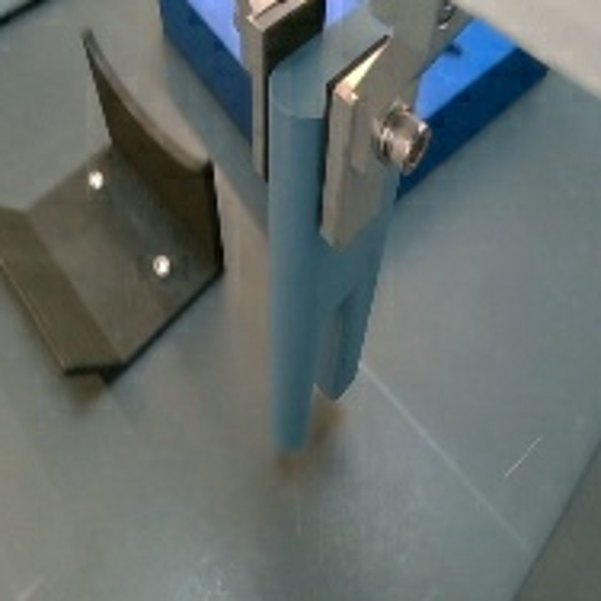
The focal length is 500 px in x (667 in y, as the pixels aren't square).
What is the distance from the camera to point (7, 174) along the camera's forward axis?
13.69 inches

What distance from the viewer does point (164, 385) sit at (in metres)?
0.285

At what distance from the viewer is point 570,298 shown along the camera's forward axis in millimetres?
318

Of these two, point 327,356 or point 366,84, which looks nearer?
point 366,84

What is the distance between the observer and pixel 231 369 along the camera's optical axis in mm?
290

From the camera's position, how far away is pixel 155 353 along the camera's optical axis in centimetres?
29.3

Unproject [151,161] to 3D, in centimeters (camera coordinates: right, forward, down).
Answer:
(-9.3, 30.8, -6.5)

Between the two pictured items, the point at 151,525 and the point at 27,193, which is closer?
the point at 151,525

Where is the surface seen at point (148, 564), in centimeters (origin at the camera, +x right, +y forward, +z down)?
(-7.5, 24.5, 9.7)

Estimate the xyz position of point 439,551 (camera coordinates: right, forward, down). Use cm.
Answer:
(6.9, 25.3, 9.4)

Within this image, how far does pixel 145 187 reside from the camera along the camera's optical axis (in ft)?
1.100

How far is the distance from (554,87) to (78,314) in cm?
37.8

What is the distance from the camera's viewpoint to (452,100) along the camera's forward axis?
0.321 metres

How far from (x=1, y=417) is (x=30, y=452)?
0.084 feet

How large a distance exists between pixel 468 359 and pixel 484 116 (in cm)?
15.1

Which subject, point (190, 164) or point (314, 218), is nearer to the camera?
point (314, 218)

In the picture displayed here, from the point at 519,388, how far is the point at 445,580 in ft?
0.312

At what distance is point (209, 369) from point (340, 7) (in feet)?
0.702

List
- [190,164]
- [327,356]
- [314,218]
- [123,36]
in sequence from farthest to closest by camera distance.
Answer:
[123,36], [190,164], [327,356], [314,218]

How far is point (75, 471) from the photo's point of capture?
0.262 meters

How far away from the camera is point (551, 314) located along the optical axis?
12.31 inches

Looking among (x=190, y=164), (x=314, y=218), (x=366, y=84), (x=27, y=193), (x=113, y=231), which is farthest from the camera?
(x=27, y=193)

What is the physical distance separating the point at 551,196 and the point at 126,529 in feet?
1.038
